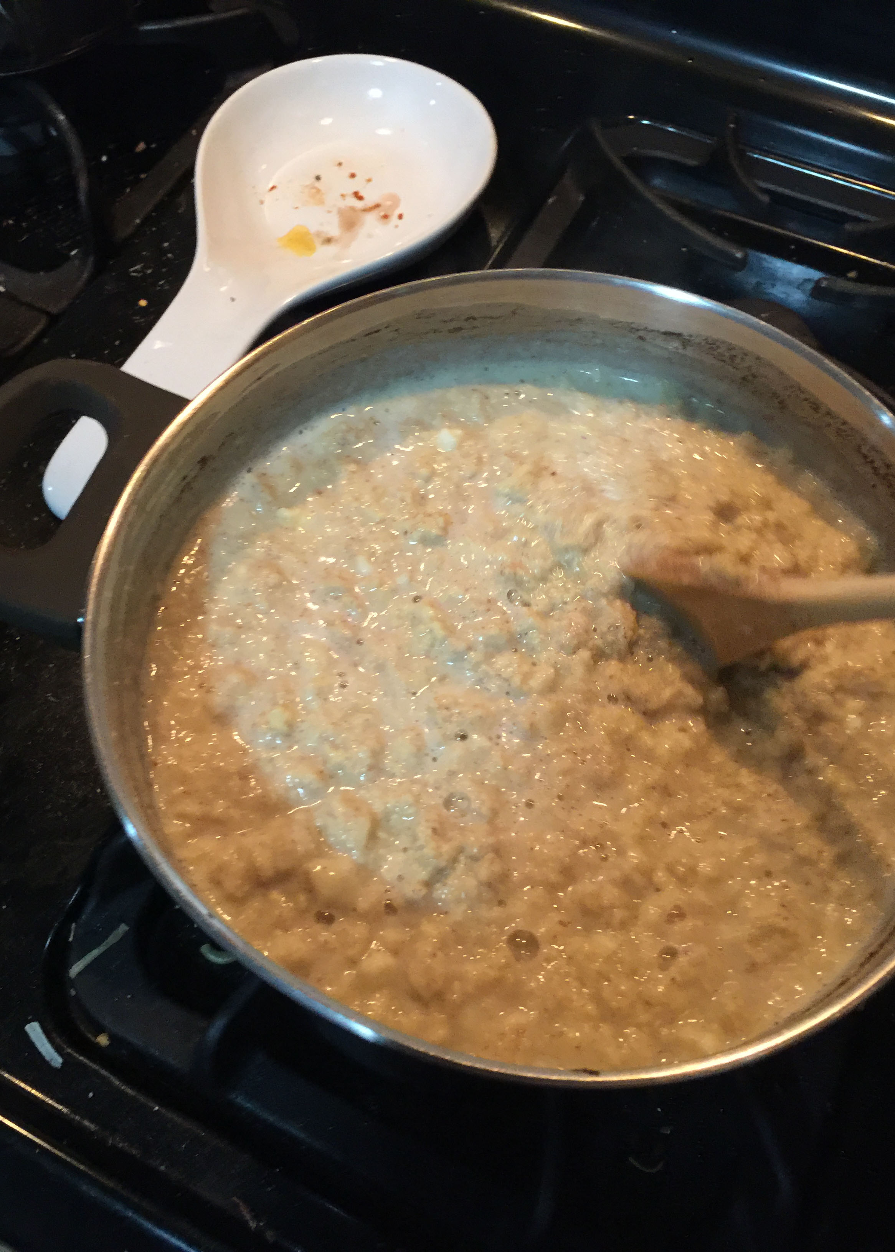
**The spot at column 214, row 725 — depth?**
14.1in

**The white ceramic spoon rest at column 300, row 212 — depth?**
18.2in

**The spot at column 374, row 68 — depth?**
19.1in

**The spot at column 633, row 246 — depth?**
17.5in

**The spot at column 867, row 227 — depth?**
16.9in

